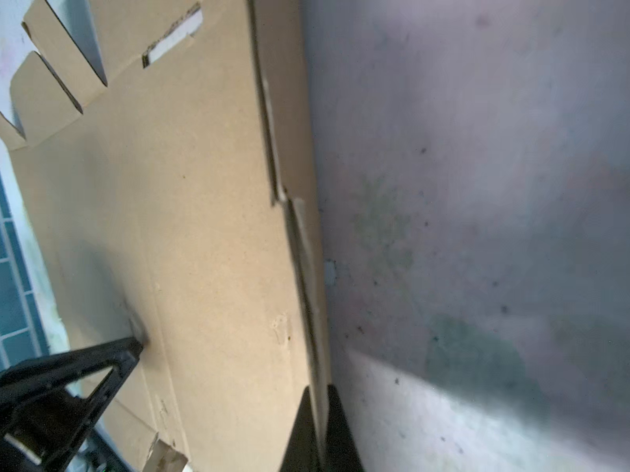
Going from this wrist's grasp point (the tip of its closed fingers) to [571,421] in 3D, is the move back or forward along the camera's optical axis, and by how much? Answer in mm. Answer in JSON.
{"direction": "back", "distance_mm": 18}

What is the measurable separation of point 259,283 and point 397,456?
9.0 centimetres

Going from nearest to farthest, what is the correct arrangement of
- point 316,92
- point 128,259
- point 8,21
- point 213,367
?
point 316,92
point 213,367
point 128,259
point 8,21

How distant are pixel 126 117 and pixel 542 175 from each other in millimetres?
199

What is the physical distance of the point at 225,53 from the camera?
10.7cm

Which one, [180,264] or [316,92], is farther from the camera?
[180,264]

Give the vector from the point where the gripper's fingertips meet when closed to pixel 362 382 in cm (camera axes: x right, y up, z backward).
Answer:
(2.0, -0.4, -1.9)

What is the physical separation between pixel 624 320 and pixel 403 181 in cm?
6.5

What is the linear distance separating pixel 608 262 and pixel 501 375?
0.137 feet

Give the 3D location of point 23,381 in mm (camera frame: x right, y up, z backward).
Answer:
(-193, -90, -174)

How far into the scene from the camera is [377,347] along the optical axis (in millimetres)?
105

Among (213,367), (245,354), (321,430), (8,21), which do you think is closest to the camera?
(321,430)

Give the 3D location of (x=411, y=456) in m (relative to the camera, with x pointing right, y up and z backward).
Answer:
(0.039, -0.084, -0.105)

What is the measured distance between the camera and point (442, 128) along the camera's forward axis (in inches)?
3.17

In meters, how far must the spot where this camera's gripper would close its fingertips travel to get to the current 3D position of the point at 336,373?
0.03

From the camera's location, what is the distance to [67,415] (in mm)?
188

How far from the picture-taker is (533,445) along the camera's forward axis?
0.265 ft

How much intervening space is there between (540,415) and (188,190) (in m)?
0.16

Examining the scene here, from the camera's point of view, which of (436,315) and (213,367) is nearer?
(436,315)

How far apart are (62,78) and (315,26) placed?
0.20 meters

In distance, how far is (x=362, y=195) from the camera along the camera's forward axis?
98mm

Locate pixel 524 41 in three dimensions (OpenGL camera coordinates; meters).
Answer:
(0.052, 0.045, -0.068)

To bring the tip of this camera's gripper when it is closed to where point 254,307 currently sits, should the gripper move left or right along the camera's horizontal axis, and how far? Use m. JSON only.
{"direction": "left", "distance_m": 0.028}

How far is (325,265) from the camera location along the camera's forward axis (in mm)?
111

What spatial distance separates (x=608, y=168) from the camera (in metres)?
0.06

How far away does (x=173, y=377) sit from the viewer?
194 mm

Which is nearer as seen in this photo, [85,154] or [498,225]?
[498,225]
